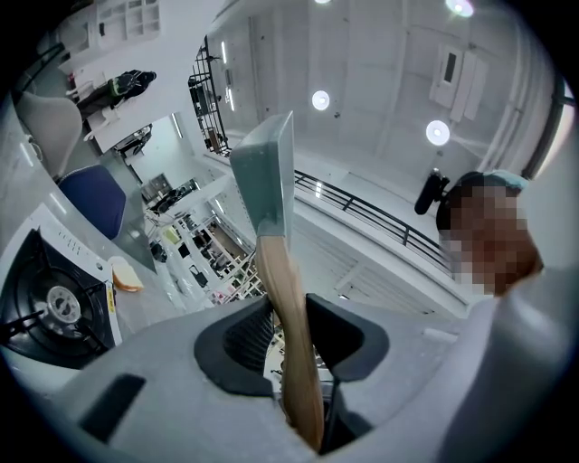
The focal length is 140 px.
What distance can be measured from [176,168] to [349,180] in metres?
5.964

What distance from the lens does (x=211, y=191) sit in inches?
111.14

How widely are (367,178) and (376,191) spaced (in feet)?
1.717

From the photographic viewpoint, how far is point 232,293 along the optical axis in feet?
7.005

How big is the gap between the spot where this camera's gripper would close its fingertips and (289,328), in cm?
3.2

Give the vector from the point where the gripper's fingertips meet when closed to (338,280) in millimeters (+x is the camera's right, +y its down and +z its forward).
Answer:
(1189, 1249, 2968)

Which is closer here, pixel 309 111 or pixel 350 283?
pixel 350 283

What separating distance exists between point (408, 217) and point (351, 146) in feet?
8.983

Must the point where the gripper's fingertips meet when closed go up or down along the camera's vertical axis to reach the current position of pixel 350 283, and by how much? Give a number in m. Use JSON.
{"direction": "down", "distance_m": 1.251}

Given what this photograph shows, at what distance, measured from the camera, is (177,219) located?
93.82 inches

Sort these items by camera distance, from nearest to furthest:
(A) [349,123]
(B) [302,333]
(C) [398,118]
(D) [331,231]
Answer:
(B) [302,333], (D) [331,231], (C) [398,118], (A) [349,123]

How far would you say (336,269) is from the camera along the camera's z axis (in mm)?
2862

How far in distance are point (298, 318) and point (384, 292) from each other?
3.104 meters

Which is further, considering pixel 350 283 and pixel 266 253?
pixel 350 283

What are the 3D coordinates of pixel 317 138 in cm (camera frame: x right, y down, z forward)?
(93.8, -300.1, 411.4)

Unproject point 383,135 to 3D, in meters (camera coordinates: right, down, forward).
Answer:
(2.683, -2.641, 3.016)

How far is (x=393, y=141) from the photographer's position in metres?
2.933

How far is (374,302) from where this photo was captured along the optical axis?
2657 millimetres

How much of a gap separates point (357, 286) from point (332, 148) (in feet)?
13.759

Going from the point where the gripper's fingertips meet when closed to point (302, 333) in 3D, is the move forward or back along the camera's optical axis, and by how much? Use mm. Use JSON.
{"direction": "back", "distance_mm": 24}

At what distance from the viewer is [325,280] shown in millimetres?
3580

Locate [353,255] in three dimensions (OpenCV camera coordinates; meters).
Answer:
(0.971, 0.431, 1.944)

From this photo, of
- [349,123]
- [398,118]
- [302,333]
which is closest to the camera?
[302,333]

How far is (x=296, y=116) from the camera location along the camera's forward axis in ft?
12.746

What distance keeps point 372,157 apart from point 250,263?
451.4 centimetres

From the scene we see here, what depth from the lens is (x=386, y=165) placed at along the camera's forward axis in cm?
349.3

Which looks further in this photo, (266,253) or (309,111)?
(309,111)
